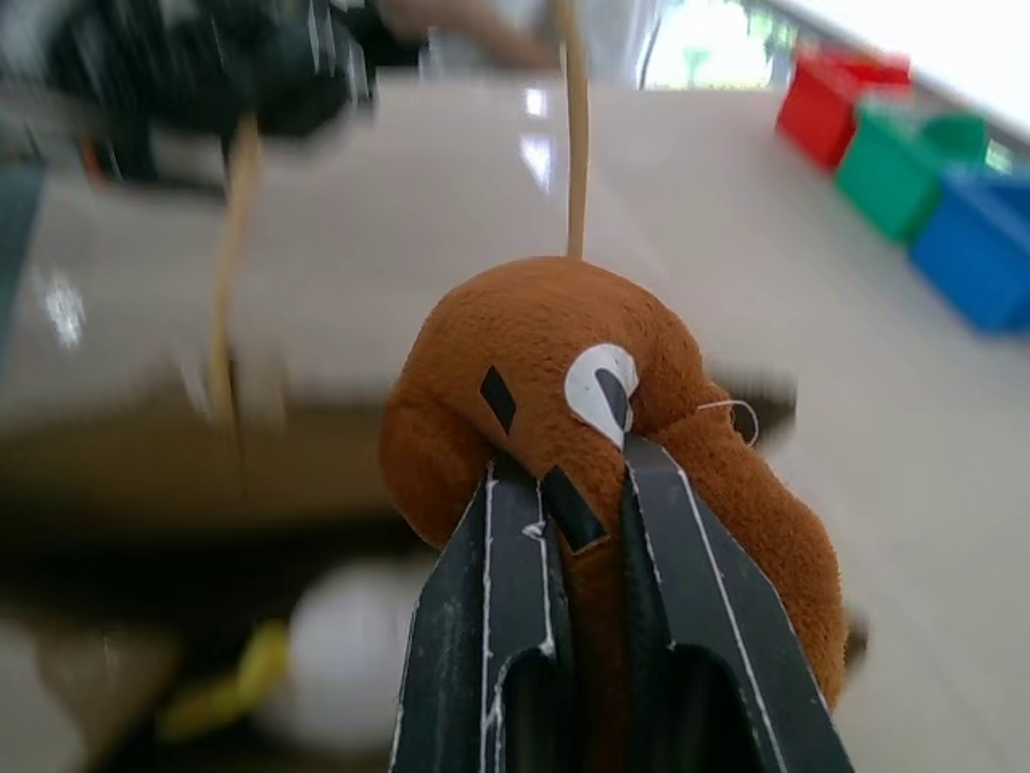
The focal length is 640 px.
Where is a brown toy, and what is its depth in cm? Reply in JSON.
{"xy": [544, 358], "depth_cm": 8.4}
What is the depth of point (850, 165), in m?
0.56
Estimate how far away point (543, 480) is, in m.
0.08
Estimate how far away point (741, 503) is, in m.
0.09
